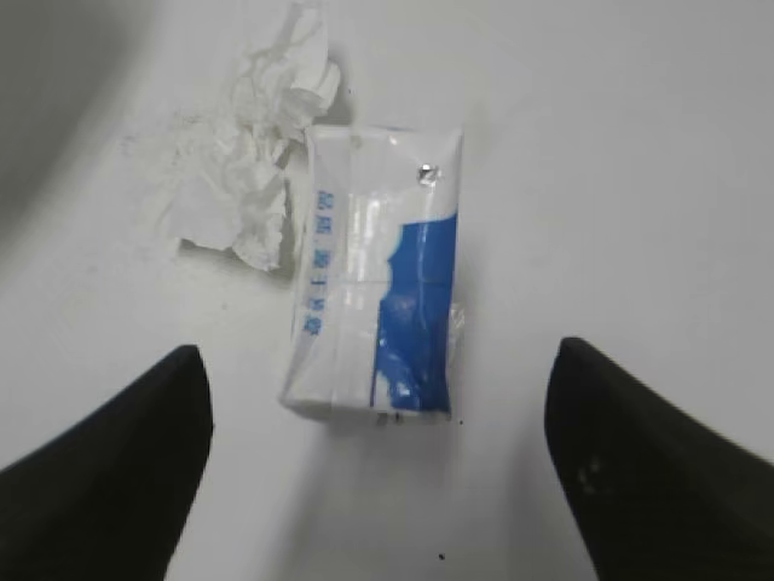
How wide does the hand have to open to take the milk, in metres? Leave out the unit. 0.031
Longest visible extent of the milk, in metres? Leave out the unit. 0.058
